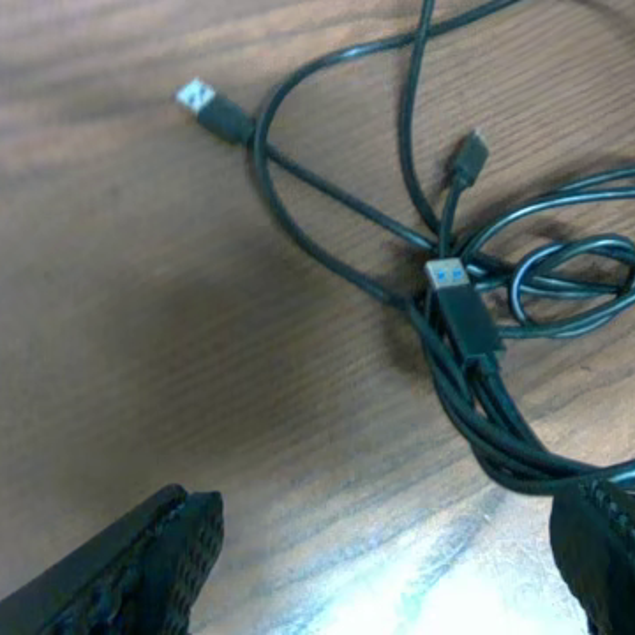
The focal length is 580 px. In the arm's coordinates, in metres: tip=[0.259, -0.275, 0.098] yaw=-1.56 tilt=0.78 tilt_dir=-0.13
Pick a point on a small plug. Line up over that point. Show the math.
Small plug: pixel (219, 115)
Going straight down, the gripper lands at: (339, 510)
Error right in the image ≈ -0.052 m
Error up in the image ≈ 0.146 m
Image right, in the arm's axes = (cos(yaw), sin(yaw)) = (cos(-1.56), sin(-1.56)) = (0.011, -1.000)
Image up, in the arm's axes = (-sin(yaw), cos(yaw)) = (1.000, 0.011)
Move = error right × image right + error up × image up = -0.052 × (0.011, -1.000) + 0.146 × (1.000, 0.011) = (0.145, 0.054) m
Target = tip + move = (0.259, -0.275) + (0.145, 0.054) = (0.404, -0.221) m
Distance to move = √(0.145² + 0.054²) = 0.155 m
Lined up before the move (within 0.02 m)? 0.155 ≥ 0.02, so no
